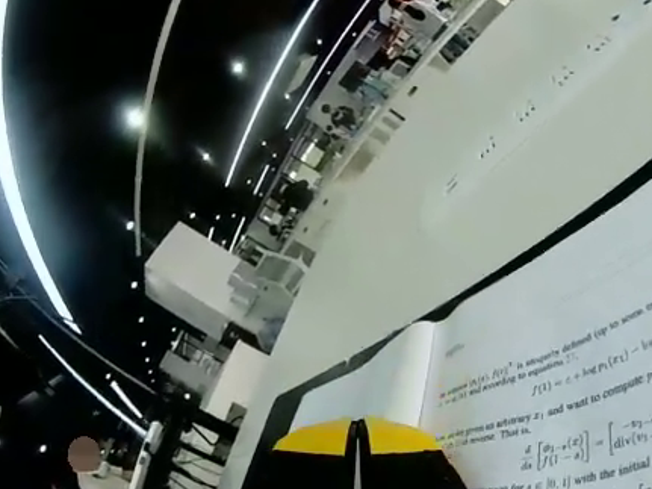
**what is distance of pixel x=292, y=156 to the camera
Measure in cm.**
501.6

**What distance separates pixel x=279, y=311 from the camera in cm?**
370.5

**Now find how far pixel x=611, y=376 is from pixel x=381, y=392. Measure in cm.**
11.1

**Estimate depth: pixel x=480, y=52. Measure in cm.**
44.3

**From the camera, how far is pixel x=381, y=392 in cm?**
14.1

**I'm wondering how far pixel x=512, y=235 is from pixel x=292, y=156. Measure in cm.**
512.3

